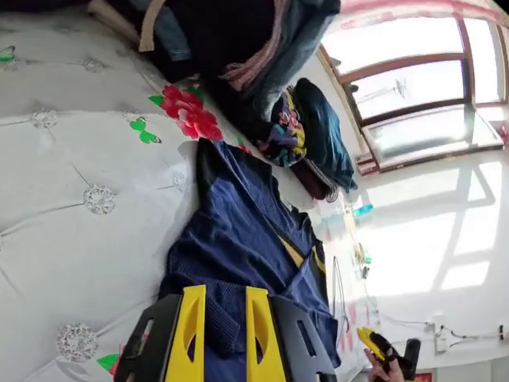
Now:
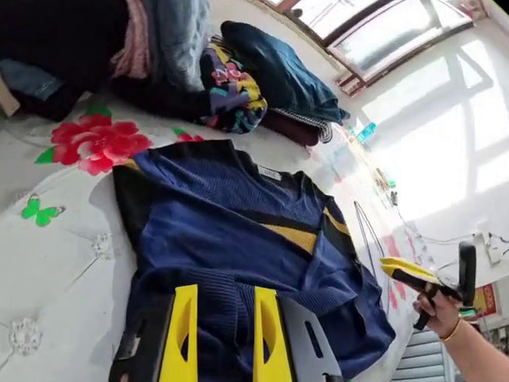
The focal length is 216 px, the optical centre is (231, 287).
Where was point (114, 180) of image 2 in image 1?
[198, 146]
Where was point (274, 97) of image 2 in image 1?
[311, 150]
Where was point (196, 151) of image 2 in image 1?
[248, 160]
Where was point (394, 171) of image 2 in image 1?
[374, 250]
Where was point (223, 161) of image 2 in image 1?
[261, 177]
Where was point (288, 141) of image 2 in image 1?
[303, 188]
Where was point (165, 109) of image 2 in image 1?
[238, 121]
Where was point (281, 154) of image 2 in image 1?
[296, 195]
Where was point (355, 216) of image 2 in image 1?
[331, 268]
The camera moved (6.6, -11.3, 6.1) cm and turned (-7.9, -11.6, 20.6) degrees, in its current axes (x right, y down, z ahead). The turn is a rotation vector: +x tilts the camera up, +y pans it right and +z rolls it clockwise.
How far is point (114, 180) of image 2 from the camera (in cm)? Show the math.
Match in image 1: (198, 146)
Lens distortion: too large to triangulate
Estimated depth ≈ 22.5 cm
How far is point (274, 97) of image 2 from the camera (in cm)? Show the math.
Match in image 1: (311, 150)
Lens distortion: too large to triangulate
Estimated depth ≈ 35.6 cm
